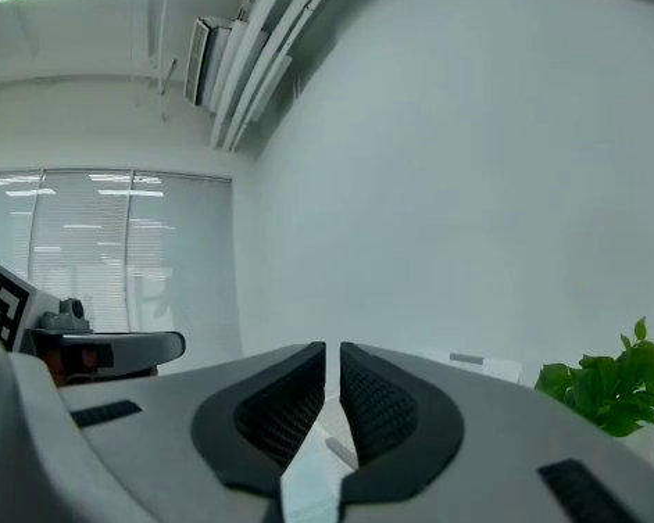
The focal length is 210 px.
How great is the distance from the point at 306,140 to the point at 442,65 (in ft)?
3.295

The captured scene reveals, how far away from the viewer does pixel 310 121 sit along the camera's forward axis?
4.154 feet

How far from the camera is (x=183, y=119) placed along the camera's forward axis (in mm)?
1840

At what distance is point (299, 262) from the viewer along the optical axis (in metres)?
1.420

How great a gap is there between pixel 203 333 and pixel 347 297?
1682 millimetres

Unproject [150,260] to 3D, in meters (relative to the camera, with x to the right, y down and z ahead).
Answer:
(-1.684, 0.028, 1.675)

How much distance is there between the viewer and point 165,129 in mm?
1735

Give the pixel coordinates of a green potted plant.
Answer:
[618,389]

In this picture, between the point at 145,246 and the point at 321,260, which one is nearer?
the point at 321,260

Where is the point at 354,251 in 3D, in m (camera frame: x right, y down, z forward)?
(0.130, -0.044, 0.974)

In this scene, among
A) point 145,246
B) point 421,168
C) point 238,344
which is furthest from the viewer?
point 238,344

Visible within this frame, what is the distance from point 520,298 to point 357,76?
1223mm

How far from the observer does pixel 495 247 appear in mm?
494

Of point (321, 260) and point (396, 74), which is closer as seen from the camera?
point (396, 74)

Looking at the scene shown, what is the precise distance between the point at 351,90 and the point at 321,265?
99.9 centimetres

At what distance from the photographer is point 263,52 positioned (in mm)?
1037

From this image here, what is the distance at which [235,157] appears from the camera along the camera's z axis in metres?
2.184

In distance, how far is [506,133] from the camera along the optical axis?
0.415 m
